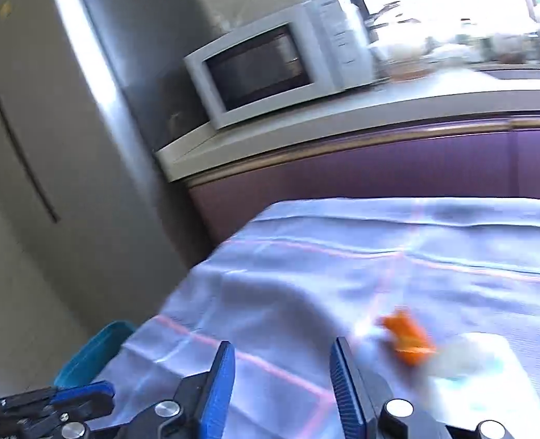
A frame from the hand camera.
Of the spot at (480, 68) and the spot at (26, 251), the one nearer the lens is the spot at (480, 68).
In this image, the depth of the spot at (19, 342) is roughly 103 cm.
When the spot at (370, 13) and the spot at (434, 343) are compared by distance to the camera, the closer is the spot at (434, 343).
